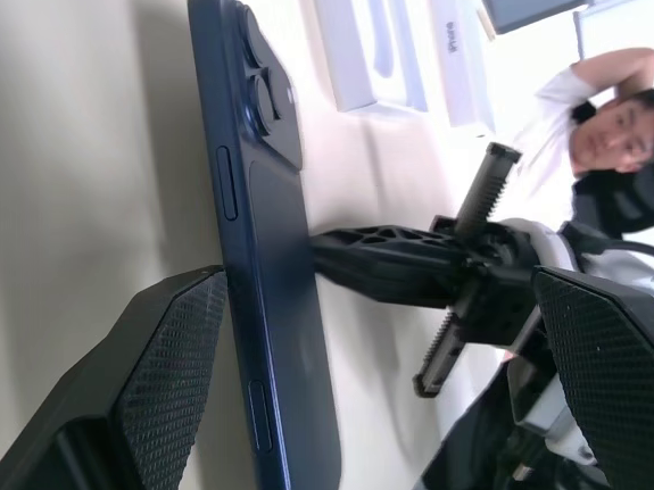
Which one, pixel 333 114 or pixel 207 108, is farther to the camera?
pixel 333 114

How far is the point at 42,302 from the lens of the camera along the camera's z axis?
9.4 cm

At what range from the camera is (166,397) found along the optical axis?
69 millimetres

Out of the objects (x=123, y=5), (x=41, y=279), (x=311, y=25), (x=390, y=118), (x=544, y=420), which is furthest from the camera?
(x=390, y=118)

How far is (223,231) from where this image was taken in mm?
107

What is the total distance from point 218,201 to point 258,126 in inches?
0.94

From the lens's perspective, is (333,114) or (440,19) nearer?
(333,114)

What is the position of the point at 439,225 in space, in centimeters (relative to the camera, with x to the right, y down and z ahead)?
(5.5, -1.0, 21.6)

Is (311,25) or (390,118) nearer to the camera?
(311,25)

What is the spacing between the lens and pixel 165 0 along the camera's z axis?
13.3cm

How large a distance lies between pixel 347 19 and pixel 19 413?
0.21m

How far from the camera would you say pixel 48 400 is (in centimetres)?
6.0

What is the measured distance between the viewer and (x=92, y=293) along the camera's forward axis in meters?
0.10

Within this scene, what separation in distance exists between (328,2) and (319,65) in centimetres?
3.5

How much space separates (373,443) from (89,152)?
177 mm

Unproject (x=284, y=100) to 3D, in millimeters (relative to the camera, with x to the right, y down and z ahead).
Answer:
(-13, -46, 142)

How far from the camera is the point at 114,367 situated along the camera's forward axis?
6.2cm

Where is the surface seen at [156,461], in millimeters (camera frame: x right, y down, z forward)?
(-25, 31, 65)

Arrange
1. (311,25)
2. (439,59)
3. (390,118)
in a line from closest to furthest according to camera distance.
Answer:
(311,25), (390,118), (439,59)

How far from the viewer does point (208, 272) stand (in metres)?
0.10

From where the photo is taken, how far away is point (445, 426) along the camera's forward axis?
294 mm

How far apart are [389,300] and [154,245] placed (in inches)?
3.90

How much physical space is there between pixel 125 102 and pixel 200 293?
6.3 cm
